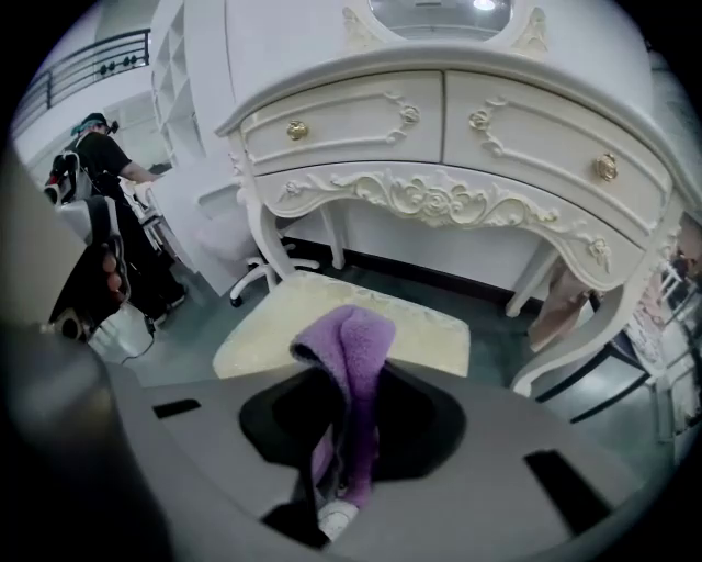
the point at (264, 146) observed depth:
0.232 m
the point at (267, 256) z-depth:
0.501 m
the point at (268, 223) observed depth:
0.436 m
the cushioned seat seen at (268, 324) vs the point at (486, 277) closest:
the cushioned seat seen at (268, 324)
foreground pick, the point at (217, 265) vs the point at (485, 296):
the point at (485, 296)
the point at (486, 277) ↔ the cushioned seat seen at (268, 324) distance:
0.836 m
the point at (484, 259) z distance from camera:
0.595 m
